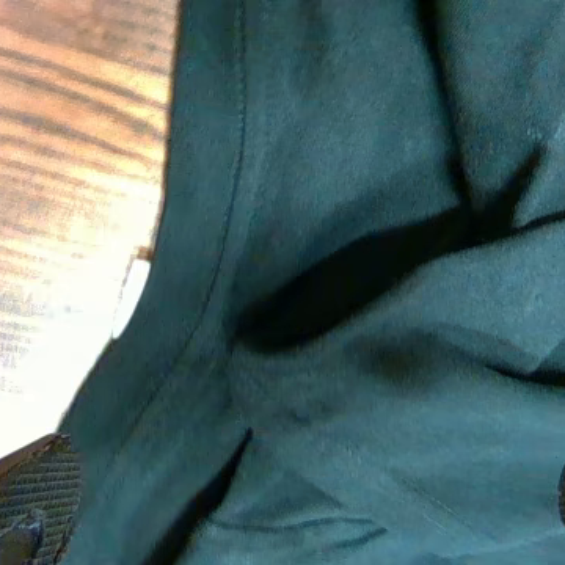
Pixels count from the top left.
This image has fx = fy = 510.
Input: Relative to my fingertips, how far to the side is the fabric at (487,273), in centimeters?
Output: right by 4.6 centimeters
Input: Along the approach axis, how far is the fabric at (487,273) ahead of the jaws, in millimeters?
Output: about 58 millimeters
